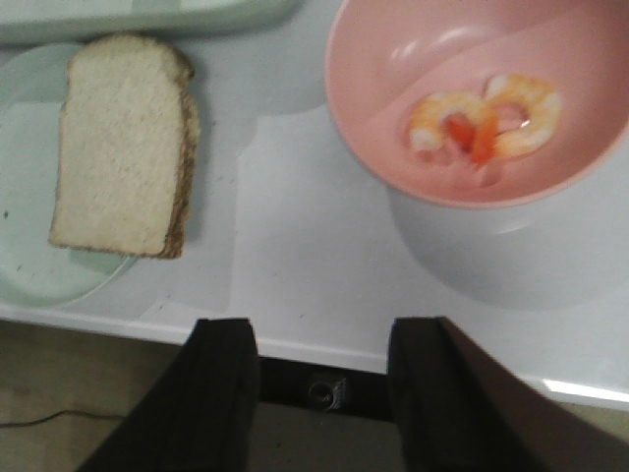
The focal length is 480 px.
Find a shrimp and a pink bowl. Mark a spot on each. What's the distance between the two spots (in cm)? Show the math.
Shrimp: at (534, 93), depth: about 24.2 cm
Pink bowl: at (396, 51), depth: about 25.9 cm
Offset in the image plane: about 7.0 cm
Depth offset = 25.9 - 24.2 = 1.7 cm
Straight-line distance = sqrt(offset in the image plane^2 + depth offset^2) = sqrt(7.0^2 + 1.7^2) = 7.2 cm
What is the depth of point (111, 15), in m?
0.284
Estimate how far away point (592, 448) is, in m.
0.067
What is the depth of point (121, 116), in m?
0.302
